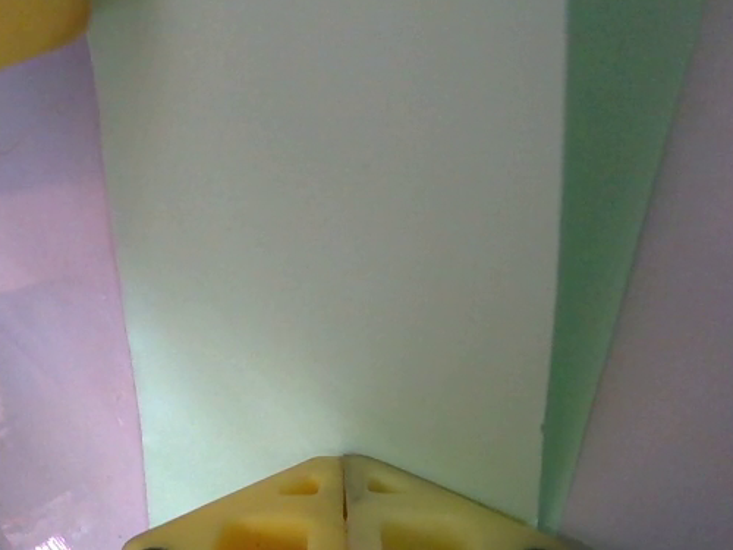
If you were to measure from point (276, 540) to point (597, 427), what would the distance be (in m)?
0.041

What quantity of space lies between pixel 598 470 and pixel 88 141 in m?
0.118

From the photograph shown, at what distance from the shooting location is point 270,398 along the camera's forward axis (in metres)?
0.104

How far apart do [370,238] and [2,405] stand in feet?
0.751

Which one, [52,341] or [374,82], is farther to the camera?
[52,341]

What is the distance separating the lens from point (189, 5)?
9.1 cm

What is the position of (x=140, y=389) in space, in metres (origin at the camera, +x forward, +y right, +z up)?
(0.140, -0.056, -0.028)

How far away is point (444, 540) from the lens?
0.072 meters

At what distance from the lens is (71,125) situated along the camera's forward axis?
12.8 cm

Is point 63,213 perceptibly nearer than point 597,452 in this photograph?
No

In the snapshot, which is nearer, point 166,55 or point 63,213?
point 166,55

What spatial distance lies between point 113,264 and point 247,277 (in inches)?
1.98

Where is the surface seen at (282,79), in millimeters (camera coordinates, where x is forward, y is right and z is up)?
(82, -12, 28)

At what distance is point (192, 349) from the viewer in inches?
4.62

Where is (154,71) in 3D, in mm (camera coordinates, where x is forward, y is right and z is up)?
(101, -38, 37)

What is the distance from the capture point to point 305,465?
8.5cm

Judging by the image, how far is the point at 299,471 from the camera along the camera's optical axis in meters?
0.083

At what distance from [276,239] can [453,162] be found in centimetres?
3.5

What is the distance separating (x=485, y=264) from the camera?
0.224ft

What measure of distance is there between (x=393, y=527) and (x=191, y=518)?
0.025 meters

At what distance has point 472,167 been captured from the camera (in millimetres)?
66

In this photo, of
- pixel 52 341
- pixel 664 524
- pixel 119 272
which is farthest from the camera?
pixel 52 341

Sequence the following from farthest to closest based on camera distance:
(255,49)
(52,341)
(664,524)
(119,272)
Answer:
(52,341) > (119,272) > (255,49) > (664,524)
